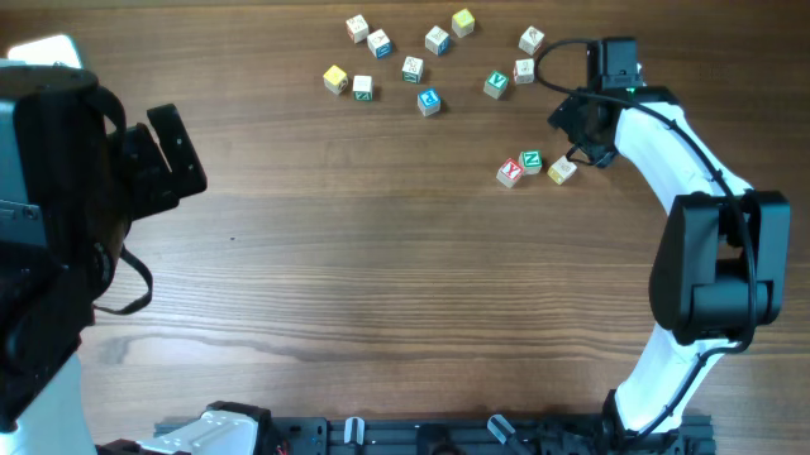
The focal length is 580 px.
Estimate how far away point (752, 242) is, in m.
0.52
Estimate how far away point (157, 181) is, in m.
0.42
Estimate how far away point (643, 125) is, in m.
0.60
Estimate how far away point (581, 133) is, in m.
0.81
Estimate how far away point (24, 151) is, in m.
0.27
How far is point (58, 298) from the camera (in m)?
0.28
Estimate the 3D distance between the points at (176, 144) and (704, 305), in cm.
44.8
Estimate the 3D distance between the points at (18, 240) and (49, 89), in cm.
7.7
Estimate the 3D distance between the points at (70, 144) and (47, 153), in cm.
1.1
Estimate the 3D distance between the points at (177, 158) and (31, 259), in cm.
15.8
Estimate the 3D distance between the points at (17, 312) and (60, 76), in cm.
12.5
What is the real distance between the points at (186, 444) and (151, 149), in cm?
28.0
